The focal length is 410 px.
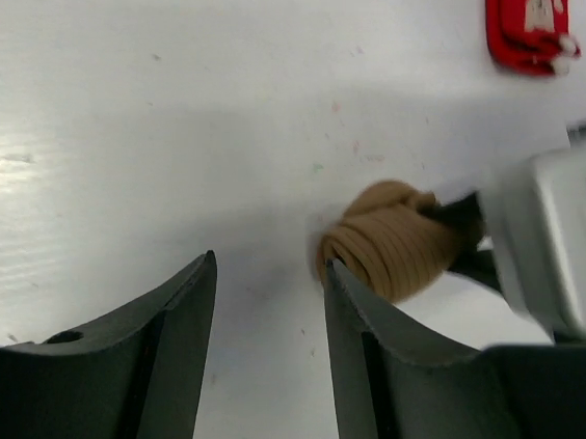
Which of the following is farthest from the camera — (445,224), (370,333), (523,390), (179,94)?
(445,224)

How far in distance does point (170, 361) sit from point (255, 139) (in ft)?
0.492

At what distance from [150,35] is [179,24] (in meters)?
0.016

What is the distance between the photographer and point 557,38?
1.040ft

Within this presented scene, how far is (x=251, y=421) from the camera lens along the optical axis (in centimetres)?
22.2

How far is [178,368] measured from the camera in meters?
0.097

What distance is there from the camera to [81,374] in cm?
5.2

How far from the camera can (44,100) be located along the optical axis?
173 mm

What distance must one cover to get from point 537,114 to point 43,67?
355 millimetres

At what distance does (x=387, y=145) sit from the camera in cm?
26.4

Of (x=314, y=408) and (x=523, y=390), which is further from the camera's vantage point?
(x=314, y=408)

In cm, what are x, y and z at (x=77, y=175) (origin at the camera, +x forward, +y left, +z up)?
(18.0, 9.7, 2.0)

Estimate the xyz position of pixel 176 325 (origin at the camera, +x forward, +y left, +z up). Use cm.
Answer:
(9.5, 2.7, -2.5)

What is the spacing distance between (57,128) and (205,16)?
3.63 inches

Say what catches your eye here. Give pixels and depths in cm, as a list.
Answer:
- roll [392, 241]: 20.6 cm

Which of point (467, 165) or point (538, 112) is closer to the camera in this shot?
point (467, 165)

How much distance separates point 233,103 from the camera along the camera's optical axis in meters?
0.214

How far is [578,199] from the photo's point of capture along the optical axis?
85 mm
